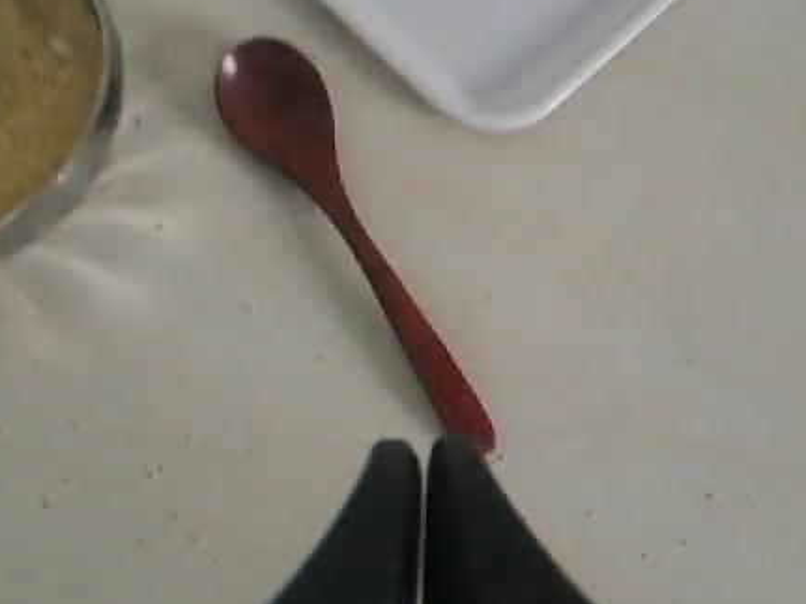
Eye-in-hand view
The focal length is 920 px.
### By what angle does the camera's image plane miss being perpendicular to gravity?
roughly 14°

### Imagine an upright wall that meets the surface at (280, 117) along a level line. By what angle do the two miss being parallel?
roughly 79°

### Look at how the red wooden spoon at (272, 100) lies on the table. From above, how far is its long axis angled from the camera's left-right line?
roughly 64°

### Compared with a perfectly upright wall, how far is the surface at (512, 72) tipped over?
roughly 86°

